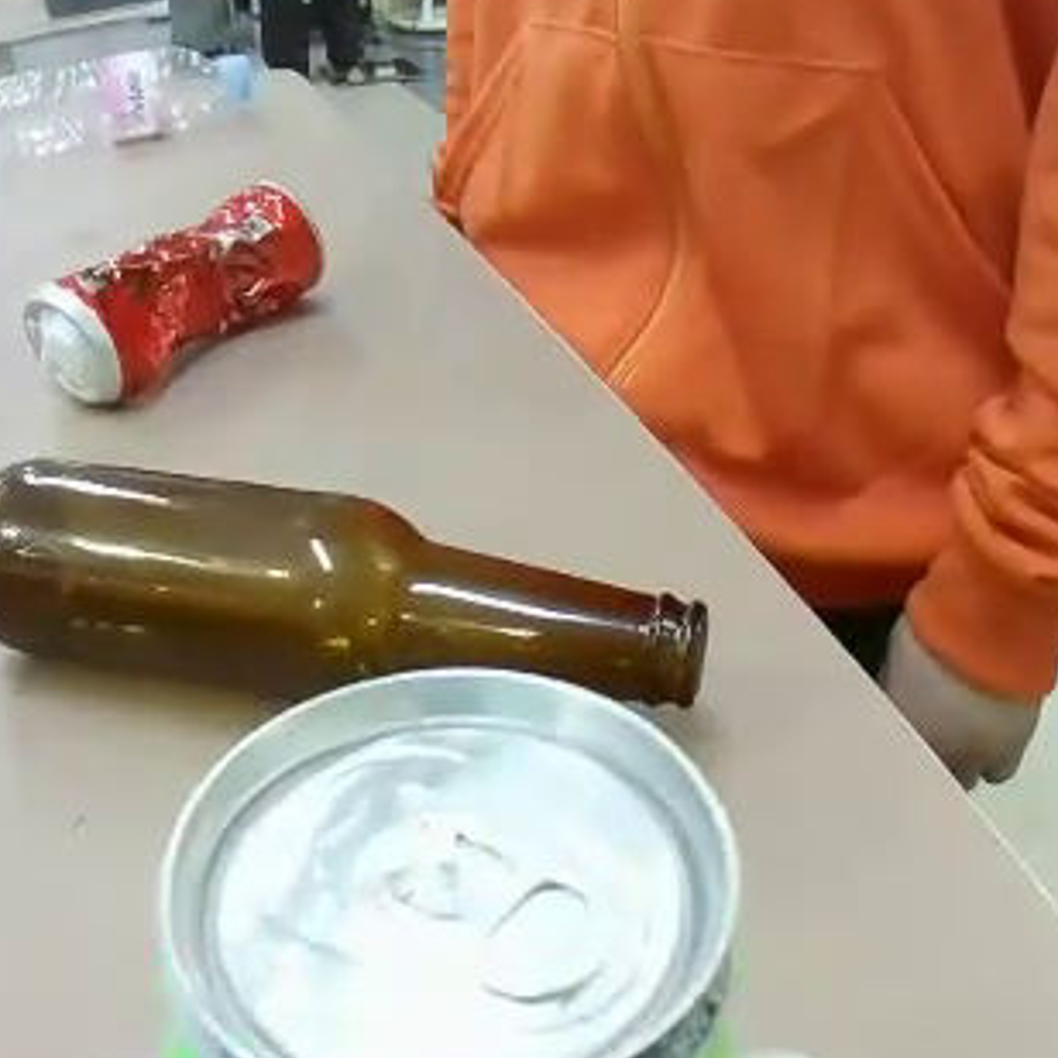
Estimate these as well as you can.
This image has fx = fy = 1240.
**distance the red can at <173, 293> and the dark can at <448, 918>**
40.4 cm

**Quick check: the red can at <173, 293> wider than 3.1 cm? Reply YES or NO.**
YES

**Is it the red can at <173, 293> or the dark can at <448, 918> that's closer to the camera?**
the dark can

